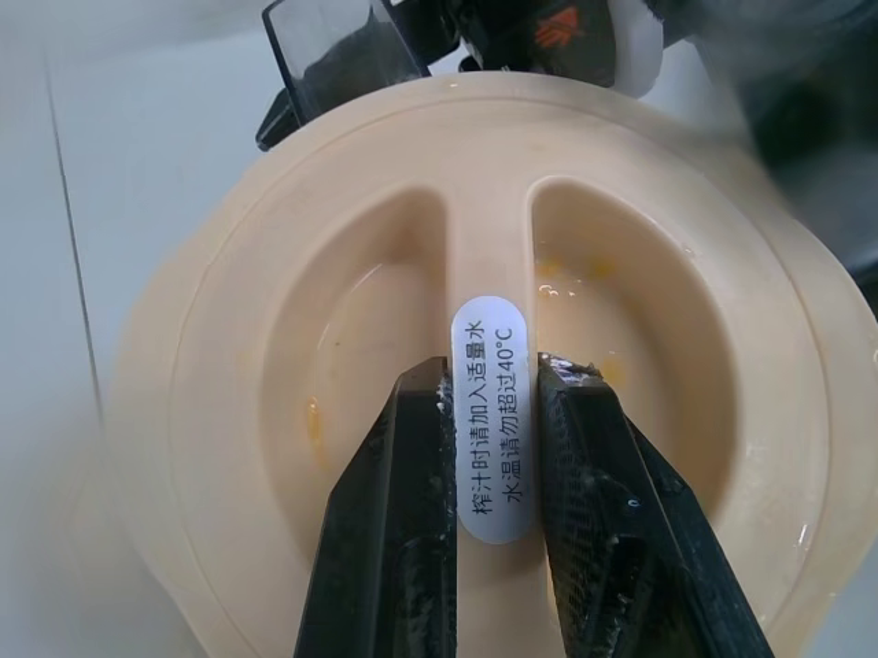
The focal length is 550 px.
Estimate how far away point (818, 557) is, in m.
0.09
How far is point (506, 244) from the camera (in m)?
0.10
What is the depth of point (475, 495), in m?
0.09
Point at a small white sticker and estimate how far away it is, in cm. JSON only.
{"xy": [489, 329], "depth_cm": 9.2}
